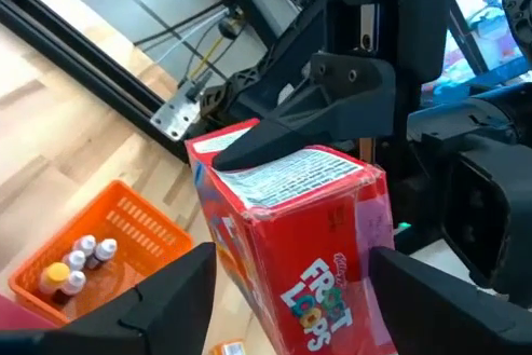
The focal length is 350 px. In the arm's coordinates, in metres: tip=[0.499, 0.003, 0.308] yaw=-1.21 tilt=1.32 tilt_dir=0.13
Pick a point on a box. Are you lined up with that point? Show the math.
Box: pixel (319, 269)
Where the gripper would land if lowered straight down: (295, 258)
Error right in the image ≈ 0.001 m
Error up in the image ≈ -0.009 m
Image right, in the arm's axes = (cos(yaw), sin(yaw)) = (cos(-1.21), sin(-1.21)) = (0.353, -0.936)
Image up, in the arm's axes = (-sin(yaw), cos(yaw)) = (0.936, 0.353)
Move = error right · image right + error up · image up = 0.001 · (0.353, -0.936) + (-0.009) · (0.936, 0.353) = (-0.008, -0.004) m
Target = tip + move = (0.499, 0.003) + (-0.008, -0.004) = (0.491, -0.001) m
Length of the move = √((-0.008)² + (-0.004)²) = 0.009 m
Lined up (within 0.02 m)? 0.009 < 0.02, so yes
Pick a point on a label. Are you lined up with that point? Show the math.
Label: pixel (309, 172)
Where the gripper would land if lowered straight down: (295, 258)
Error right in the image ≈ -0.009 m (measured parallel to the ground, though from here the point appears right of the landing spot)
Error up in the image ≈ 0.019 m
Image right, in the arm's axes = (cos(yaw), sin(yaw)) = (cos(-1.21), sin(-1.21)) = (0.353, -0.936)
Image up, in the arm's axes = (-sin(yaw), cos(yaw)) = (0.936, 0.353)
Move = error right · image right + error up · image up = -0.009 · (0.353, -0.936) + 0.019 · (0.936, 0.353) = (0.015, 0.015) m
Target = tip + move = (0.499, 0.003) + (0.015, 0.015) = (0.514, 0.018) m
Length of the move = √(0.015² + 0.015²) = 0.021 m
Lined up (within 0.02 m)? 0.021 ≥ 0.02, so no
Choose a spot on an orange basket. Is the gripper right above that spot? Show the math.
Orange basket: pixel (139, 234)
Where the gripper would land if lowered straight down: (295, 258)
Error right in the image ≈ 0.017 m (measured parallel to the ground, though from here the point appears left of the landing spot)
Error up in the image ≈ 0.213 m
Image right, in the arm's axes = (cos(yaw), sin(yaw)) = (cos(-1.21), sin(-1.21)) = (0.353, -0.936)
Image up, in the arm's axes = (-sin(yaw), cos(yaw)) = (0.936, 0.353)
Move = error right · image right + error up · image up = 0.017 · (0.353, -0.936) + 0.213 · (0.936, 0.353) = (0.205, 0.059) m
Target = tip + move = (0.499, 0.003) + (0.205, 0.059) = (0.704, 0.062) m
Length of the move = √(0.205² + 0.059²) = 0.213 m
Lined up (within 0.02 m)? 0.213 ≥ 0.02, so no
